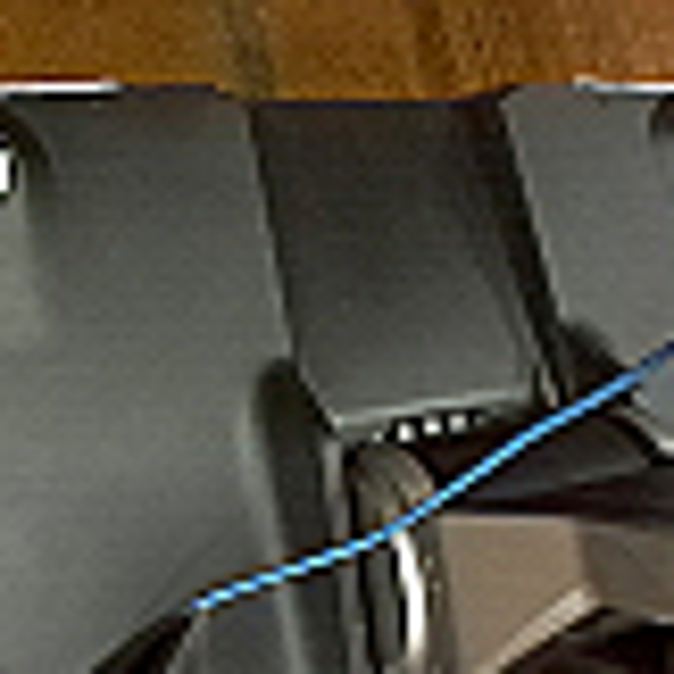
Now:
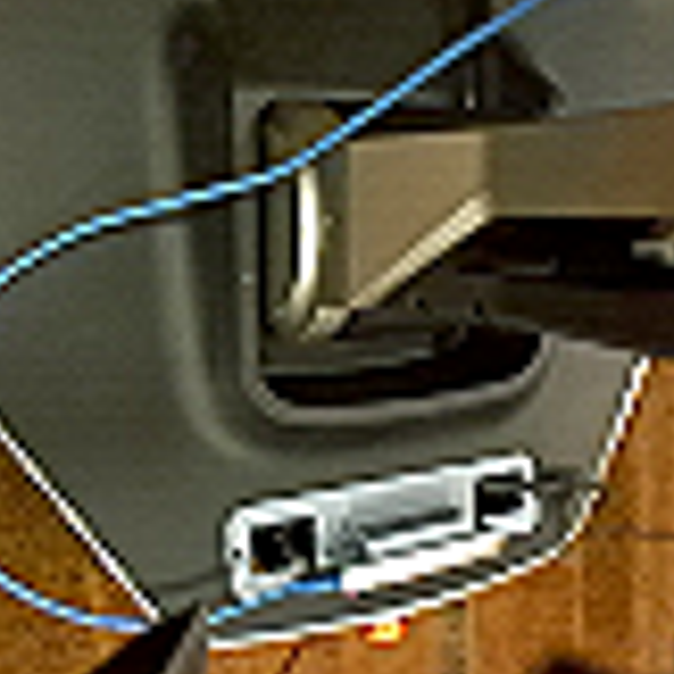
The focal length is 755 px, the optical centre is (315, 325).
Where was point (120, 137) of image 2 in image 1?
[220, 501]
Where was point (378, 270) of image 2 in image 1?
[487, 651]
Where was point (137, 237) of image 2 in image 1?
[246, 605]
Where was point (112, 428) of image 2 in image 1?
out of view
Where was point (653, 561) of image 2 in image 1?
out of view
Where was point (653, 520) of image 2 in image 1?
out of view
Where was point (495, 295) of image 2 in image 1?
out of view
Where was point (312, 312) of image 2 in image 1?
out of view
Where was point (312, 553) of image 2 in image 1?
out of view
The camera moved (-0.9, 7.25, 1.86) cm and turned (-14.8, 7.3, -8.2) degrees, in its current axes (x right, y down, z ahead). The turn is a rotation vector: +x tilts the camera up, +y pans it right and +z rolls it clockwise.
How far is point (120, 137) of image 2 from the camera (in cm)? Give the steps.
In image 1: (220, 501)
Lens distortion: small
With the camera's turn undone = (220, 501) rotated by (14.8, -7.3, 8.2) degrees = (113, 283)
Parallax in y = 283 - 137 = 146 px
Pixels from centre = 283 - 325 = -42 px
Depth = (focal length · move down - pixels from centre · move ahead) / parallax = (755 · 7.25 - (-42) · 1.86) / 146 = (5473.75 - (-78.12)) / 146 = 5551.87 / 146 = 38.0 cm
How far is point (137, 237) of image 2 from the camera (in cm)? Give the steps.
In image 1: (246, 605)
Lens distortion: small
With the camera's turn undone = (246, 605) rotated by (14.8, -7.3, 8.2) degrees = (129, 384)
Parallax in y = 384 - 237 = 147 px
Pixels from centre = 384 - 325 = 59 px
Depth = (focal length · move down - pixels from centre · move ahead) / parallax = (755 · 7.25 - 59 · 1.86) / 147 = (5473.75 - 109.74) / 147 = 5364.01 / 147 = 36.5 cm
